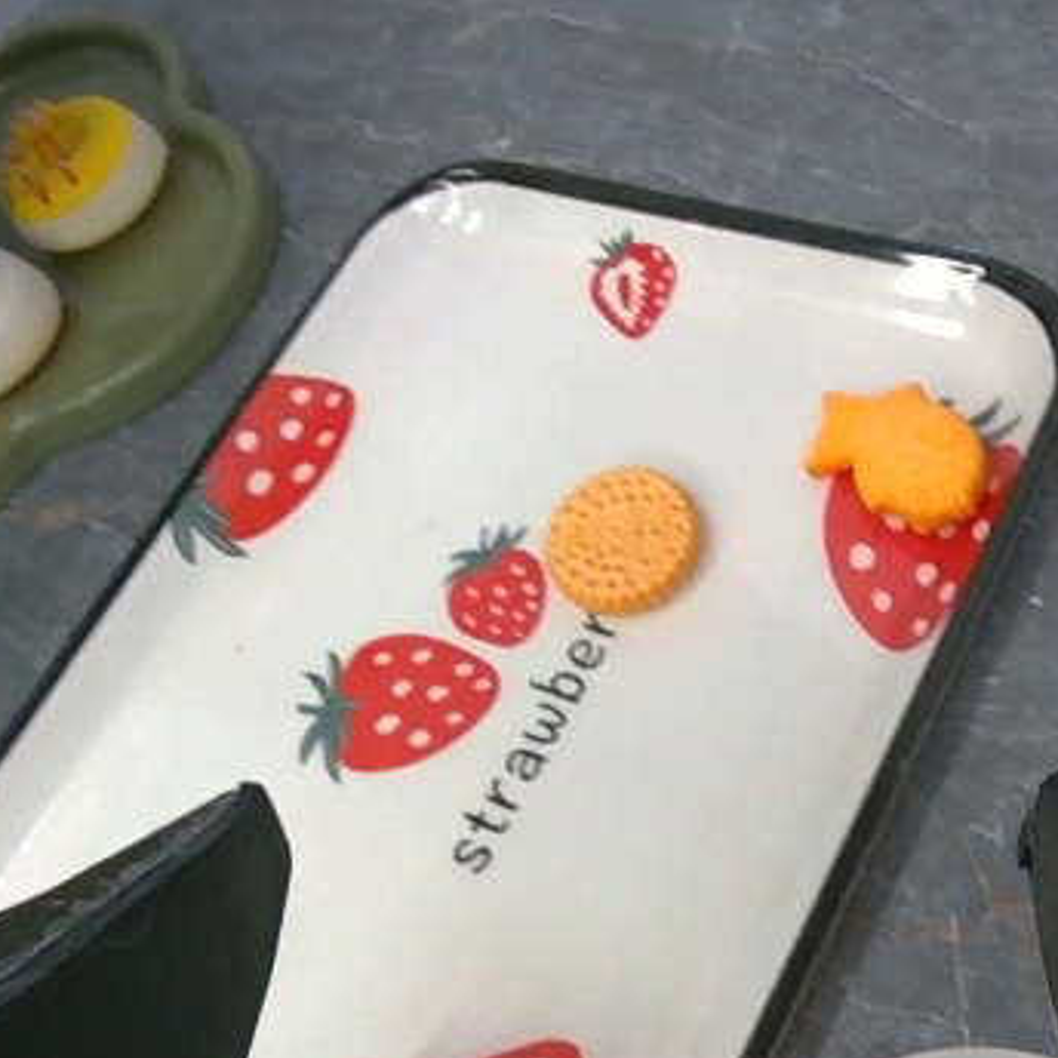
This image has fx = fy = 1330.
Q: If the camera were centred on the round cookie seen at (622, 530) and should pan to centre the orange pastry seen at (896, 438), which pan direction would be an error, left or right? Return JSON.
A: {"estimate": "left"}
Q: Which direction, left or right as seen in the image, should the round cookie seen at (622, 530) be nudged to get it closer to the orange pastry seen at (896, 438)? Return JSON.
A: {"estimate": "right"}
